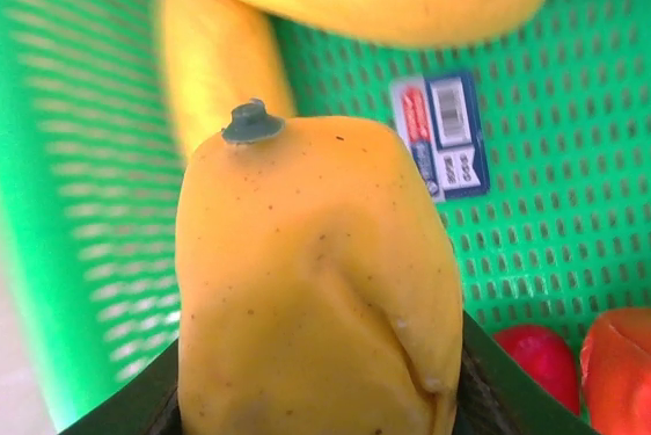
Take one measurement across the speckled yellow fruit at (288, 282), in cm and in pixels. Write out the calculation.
Actual size ≈ 4.6 cm
Opposite edges: (178, 282), (460, 282)
Apparent size = 460 - 178 = 282 px
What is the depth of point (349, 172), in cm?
7.0
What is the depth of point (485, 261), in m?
0.200
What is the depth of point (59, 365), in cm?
14.4
